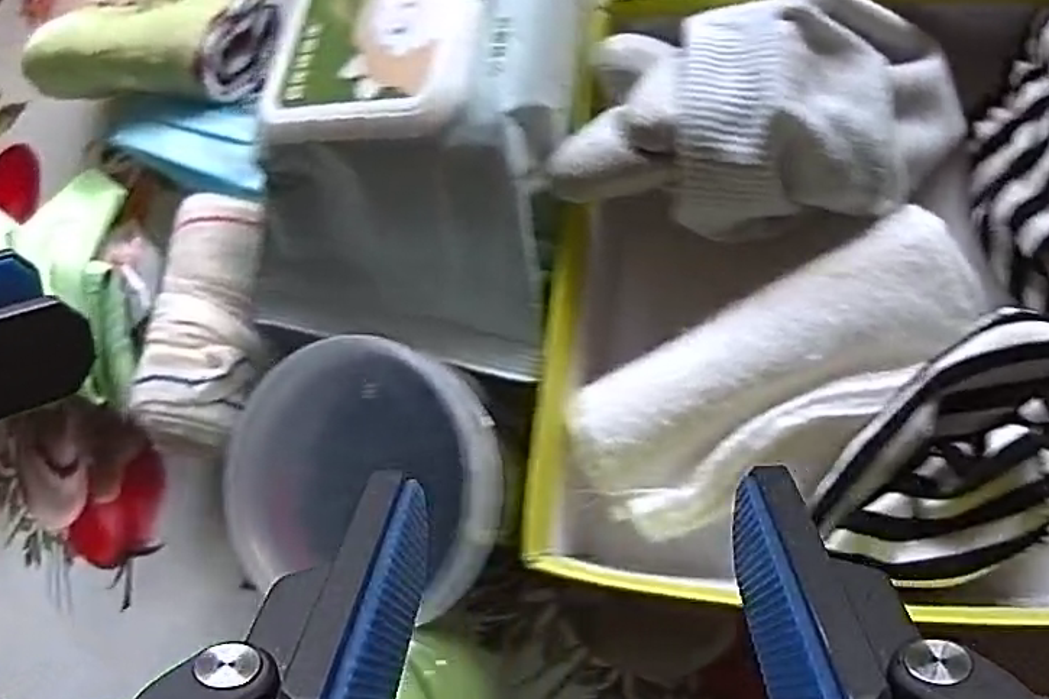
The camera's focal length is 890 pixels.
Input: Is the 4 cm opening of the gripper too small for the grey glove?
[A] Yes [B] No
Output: [A] Yes
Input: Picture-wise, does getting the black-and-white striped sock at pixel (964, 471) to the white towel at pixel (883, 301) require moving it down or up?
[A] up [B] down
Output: [A] up
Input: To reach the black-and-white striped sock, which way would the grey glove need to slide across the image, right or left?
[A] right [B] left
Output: [A] right
